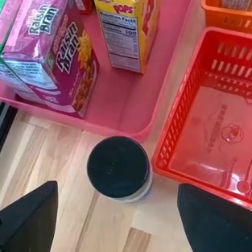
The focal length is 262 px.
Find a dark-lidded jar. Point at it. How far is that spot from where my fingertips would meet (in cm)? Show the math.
Where the fingertips would meet: pixel (119, 193), depth: about 11.0 cm
Dark-lidded jar: pixel (118, 168), depth: about 18.3 cm
Forward = object depth - fingertip depth = 18.3 - 11.0 = 7.3 cm
Right of the fingertips: about 0.6 cm
Down from the fingertips: about -0.4 cm
Straight-line distance = sqrt(forward^2 + right^2 + down^2) = sqrt(7.3^2 + 0.6^2 + (-0.4)^2) = 7.3 cm
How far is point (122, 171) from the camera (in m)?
0.18
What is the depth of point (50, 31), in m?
0.21
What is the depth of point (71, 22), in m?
0.23
